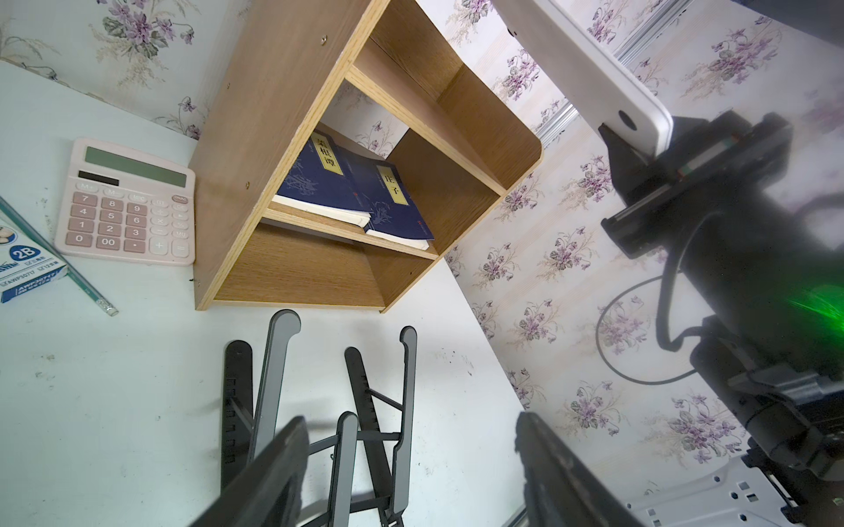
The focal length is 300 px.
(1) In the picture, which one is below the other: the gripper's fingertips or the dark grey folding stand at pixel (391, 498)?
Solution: the dark grey folding stand at pixel (391, 498)
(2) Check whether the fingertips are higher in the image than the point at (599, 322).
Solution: no
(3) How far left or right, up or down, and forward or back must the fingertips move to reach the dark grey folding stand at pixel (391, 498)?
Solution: left by 3.2 cm, down by 31.2 cm, forward by 13.3 cm
